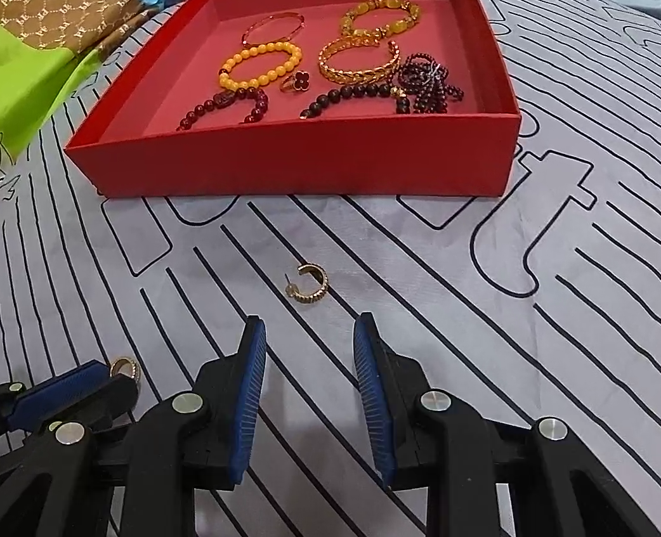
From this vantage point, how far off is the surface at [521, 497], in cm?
About 6.7 cm
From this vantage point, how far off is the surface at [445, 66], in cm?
About 23.1 cm
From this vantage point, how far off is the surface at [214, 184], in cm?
About 19.7 cm
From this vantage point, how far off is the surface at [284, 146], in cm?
About 16.4 cm
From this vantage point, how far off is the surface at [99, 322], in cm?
About 18.4 cm
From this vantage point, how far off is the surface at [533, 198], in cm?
About 17.2 cm
